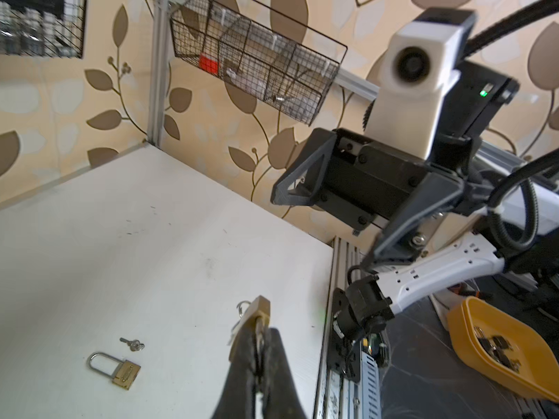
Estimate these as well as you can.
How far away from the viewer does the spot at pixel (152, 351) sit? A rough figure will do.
~372 millimeters
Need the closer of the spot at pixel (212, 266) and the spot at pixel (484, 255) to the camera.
The spot at pixel (484, 255)
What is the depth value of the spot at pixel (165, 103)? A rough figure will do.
~762 millimeters
